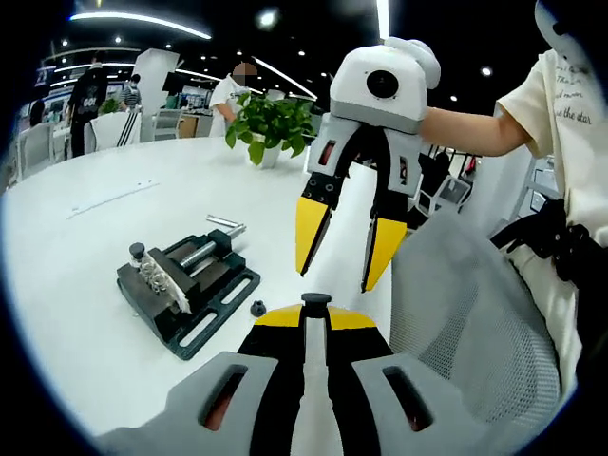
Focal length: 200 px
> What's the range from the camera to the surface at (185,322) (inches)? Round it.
The depth is 6 inches.
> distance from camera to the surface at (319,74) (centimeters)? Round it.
It's roughly 457 centimeters from the lens.
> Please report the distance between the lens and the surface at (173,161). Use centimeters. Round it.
Close to 59 centimeters.
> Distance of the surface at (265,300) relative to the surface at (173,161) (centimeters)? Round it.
Roughly 67 centimeters.
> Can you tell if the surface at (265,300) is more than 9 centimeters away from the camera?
Yes.
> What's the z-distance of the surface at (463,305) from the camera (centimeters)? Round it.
19 centimeters.
